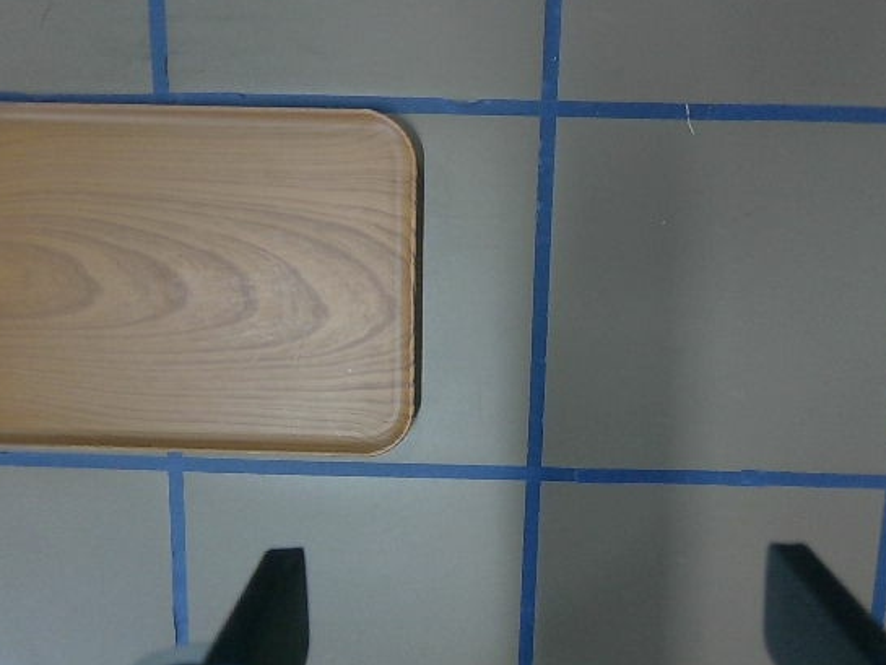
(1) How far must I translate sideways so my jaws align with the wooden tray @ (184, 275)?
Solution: Left: 0.199 m.
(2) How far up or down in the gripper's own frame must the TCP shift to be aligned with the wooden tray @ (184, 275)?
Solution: Up: 0.034 m.
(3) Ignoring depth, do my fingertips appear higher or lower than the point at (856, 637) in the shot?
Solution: Higher.
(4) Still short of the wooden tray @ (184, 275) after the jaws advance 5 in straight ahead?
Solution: Yes.
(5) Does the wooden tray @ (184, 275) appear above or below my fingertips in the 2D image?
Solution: Above.
